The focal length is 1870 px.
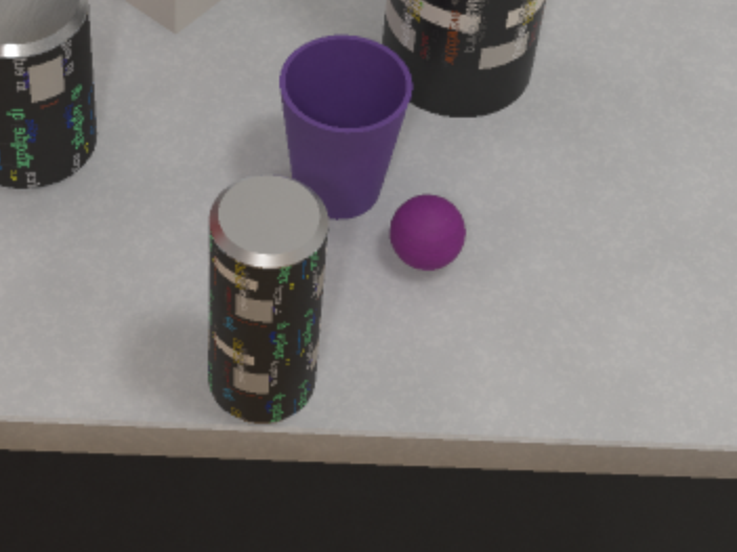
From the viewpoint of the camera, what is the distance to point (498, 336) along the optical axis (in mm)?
963

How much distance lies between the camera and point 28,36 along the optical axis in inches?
36.08

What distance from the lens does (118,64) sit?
105.9 cm

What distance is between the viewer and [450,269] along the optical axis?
0.99 meters

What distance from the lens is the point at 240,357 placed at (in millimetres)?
875

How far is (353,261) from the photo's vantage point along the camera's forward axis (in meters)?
0.99

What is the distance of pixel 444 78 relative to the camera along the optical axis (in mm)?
1028

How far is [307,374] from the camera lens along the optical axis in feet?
2.96
